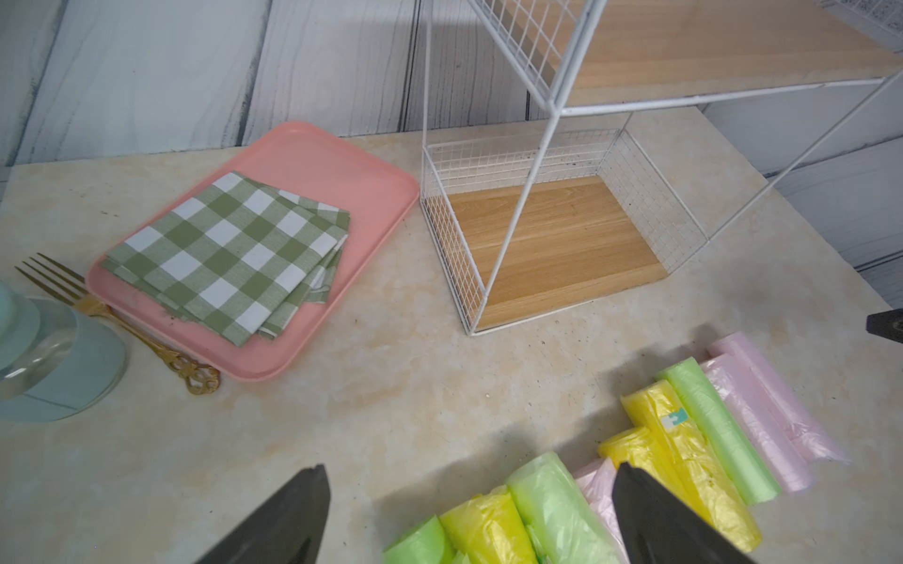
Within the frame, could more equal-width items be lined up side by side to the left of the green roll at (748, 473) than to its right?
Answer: yes
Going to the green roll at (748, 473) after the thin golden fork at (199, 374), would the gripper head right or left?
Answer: right
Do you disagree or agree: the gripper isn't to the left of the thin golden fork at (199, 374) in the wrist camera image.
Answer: agree
